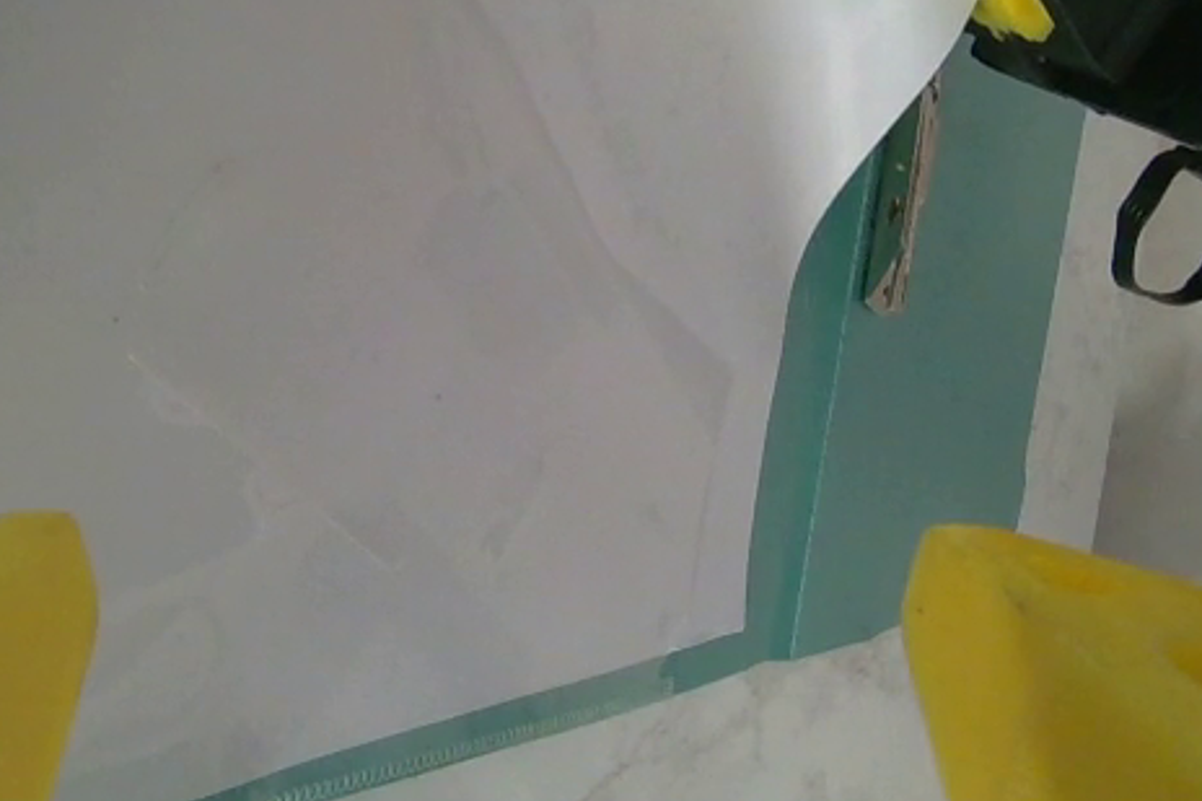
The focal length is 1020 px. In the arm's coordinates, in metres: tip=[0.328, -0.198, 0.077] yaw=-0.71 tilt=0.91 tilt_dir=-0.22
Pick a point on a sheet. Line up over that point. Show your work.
Sheet: at (418, 130)
Where the gripper would land: (148, 426)
Error right in the image ≈ 0.049 m
Error up in the image ≈ 0.040 m
Image right, in the arm's axes = (cos(yaw), sin(yaw)) = (cos(-0.71), sin(-0.71)) = (0.758, -0.652)
Image up, in the arm's axes = (-sin(yaw), cos(yaw)) = (0.652, 0.758)
Move = error right * image right + error up * image up = 0.049 * (0.758, -0.652) + 0.040 * (0.652, 0.758) = (0.063, -0.002) m
Goal = tip + move = (0.328, -0.198) + (0.063, -0.002) = (0.391, -0.200) m
Distance to move = sqrt(0.063^2 + (-0.002)^2) = 0.063 m
Lined up already (within 0.02 m)? 0.063 >= 0.02, so no
